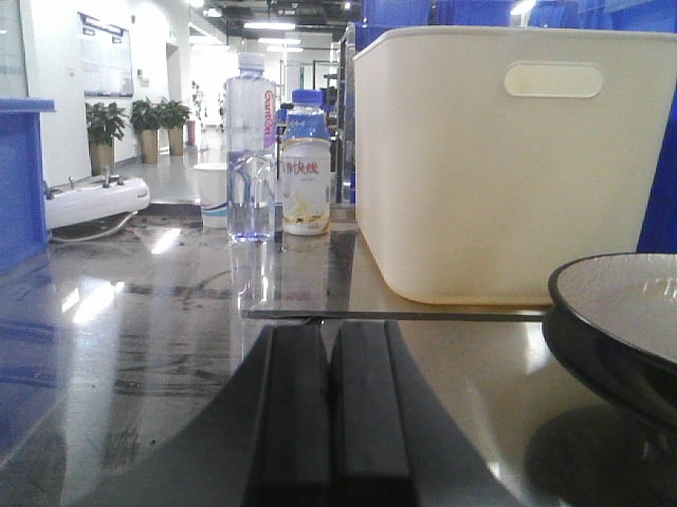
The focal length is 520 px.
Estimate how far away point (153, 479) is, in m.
0.06
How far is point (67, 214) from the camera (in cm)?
60.8
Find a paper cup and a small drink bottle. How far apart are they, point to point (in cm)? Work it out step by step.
Paper cup: pixel (214, 194), depth ≈ 68.7 cm
Small drink bottle: pixel (305, 170), depth ≈ 64.5 cm
Offset in the image plane ≈ 12.5 cm
Depth offset = 68.7 - 64.5 = 4.2 cm
Straight-line distance = √(offset in the image plane² + depth offset²) = √(12.5² + 4.2²) = 13.2 cm
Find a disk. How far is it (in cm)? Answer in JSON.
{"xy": [624, 306], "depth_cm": 30.9}
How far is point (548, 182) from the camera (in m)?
0.42
